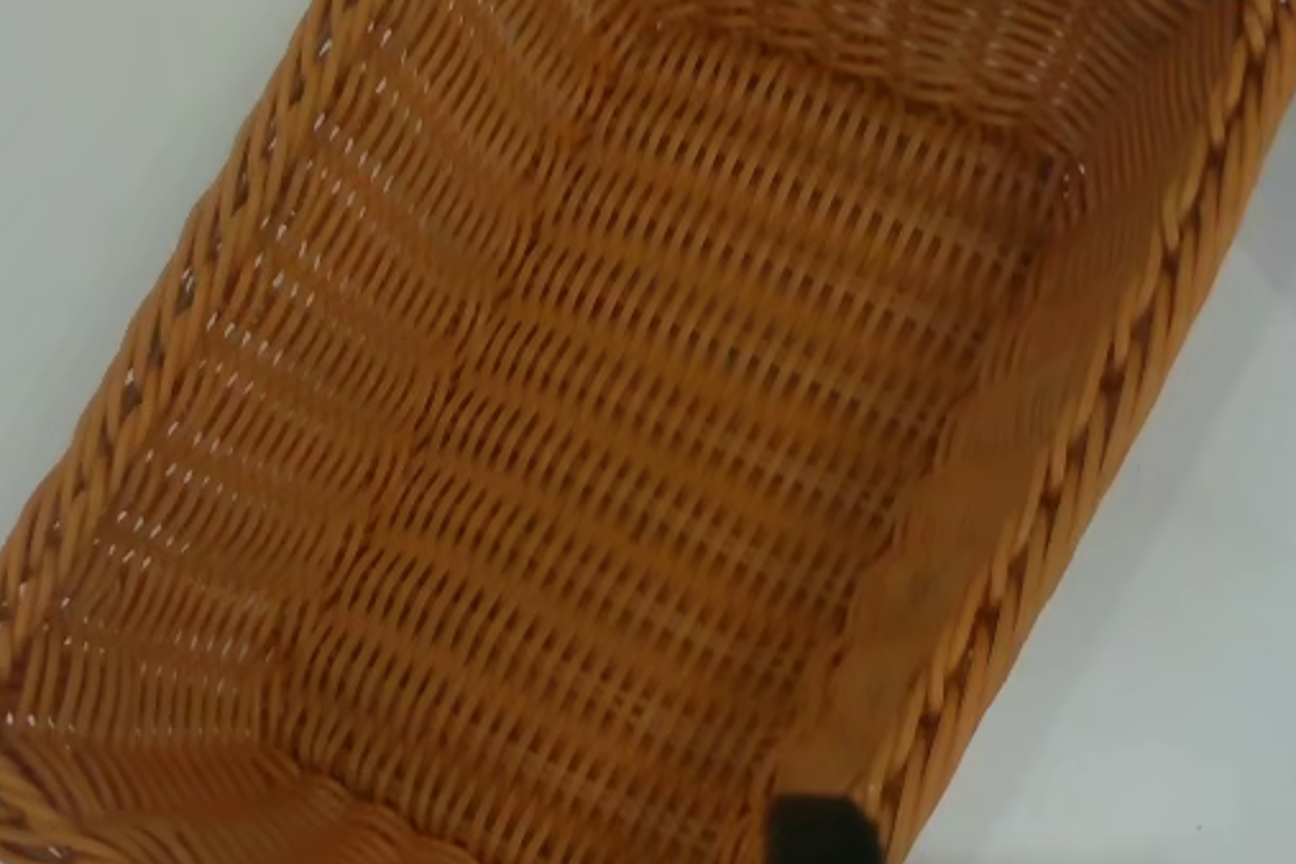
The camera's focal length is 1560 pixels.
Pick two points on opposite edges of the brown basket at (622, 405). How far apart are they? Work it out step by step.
True size ≈ 20.6 cm
Opposite edges: (219, 178), (1026, 633)
Size in the image = √((1026 − 219)² + (633 − 178)²) = 926 px
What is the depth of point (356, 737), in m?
0.401
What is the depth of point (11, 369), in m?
0.463
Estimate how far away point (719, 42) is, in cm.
42.3
